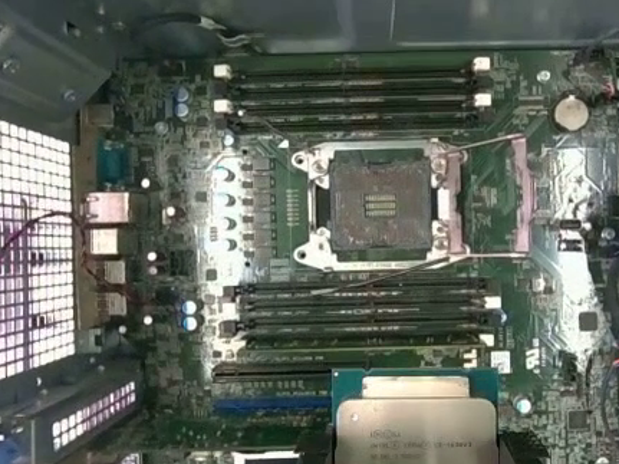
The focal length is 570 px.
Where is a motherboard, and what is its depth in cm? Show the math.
Pixel: (303, 217)
Edges: (96, 283), (601, 275)
Size in the image = √((601 - 96)² + (283 - 275)²) = 505 px
Physical size ≈ 29.3 cm
Distance from the camera = focal length × physical size / size in the image = 570 × 29.3 / 505 = 33.1 cm
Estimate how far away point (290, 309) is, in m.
0.334
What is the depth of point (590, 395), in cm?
33.7
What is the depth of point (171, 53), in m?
0.331
